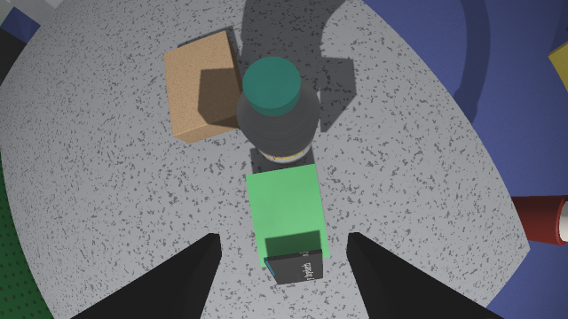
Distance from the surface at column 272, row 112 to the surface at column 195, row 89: 144 mm
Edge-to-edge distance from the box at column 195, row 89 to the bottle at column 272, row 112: 11 mm
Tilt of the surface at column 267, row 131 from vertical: 29°
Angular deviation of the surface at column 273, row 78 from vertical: 90°
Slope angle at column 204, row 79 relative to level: 0°
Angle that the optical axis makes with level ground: 82°
